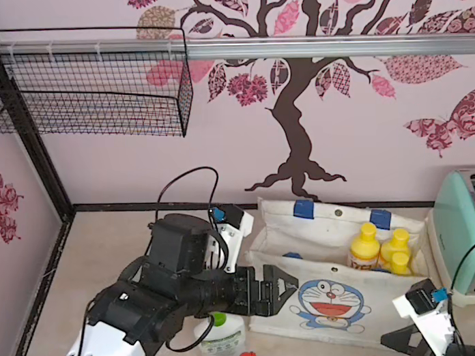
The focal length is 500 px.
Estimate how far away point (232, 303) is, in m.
0.654
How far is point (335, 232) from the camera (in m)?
0.938
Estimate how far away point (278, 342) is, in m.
0.995
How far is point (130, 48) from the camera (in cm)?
92.9
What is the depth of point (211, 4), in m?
0.906
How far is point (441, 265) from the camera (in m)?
1.089
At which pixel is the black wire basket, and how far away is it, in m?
(121, 95), 0.815 m
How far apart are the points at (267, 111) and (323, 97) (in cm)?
12.6
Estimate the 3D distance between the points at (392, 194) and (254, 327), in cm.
52.5
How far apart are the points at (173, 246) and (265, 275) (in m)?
0.148
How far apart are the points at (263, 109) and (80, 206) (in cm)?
55.4
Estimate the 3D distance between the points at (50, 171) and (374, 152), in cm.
76.5
